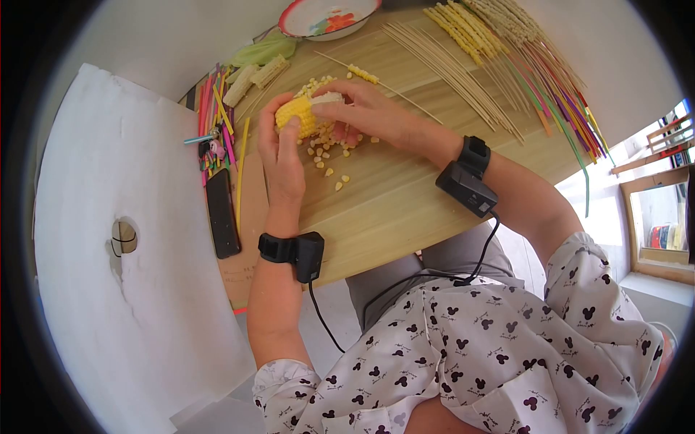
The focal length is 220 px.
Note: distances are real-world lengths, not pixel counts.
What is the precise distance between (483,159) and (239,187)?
379mm

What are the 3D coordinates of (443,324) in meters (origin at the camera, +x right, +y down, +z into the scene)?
(0.098, 0.137, 0.241)

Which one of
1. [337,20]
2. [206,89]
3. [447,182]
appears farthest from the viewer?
[206,89]

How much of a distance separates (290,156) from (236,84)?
0.295 m

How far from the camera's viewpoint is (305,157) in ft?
1.097

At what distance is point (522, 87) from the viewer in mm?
258

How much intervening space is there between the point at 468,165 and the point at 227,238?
1.285 ft

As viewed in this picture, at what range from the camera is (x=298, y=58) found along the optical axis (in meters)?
0.350

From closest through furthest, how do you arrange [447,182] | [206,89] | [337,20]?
[447,182], [337,20], [206,89]

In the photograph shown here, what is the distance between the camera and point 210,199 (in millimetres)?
359

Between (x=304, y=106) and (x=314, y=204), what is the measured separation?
0.146 m

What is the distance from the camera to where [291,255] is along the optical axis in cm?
28.5

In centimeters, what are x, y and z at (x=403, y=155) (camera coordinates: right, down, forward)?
(5.4, -8.4, 30.6)

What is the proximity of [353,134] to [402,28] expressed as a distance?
0.265 meters

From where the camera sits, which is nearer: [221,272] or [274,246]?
[274,246]

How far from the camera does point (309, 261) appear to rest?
0.276m

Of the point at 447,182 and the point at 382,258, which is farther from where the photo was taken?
the point at 382,258

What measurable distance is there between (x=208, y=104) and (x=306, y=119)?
1.137 ft

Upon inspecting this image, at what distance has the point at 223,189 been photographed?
34.6cm

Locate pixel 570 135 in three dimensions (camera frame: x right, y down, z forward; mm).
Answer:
(355, -137, 240)

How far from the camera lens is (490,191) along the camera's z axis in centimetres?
21.2

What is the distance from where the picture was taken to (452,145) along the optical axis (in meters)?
0.229
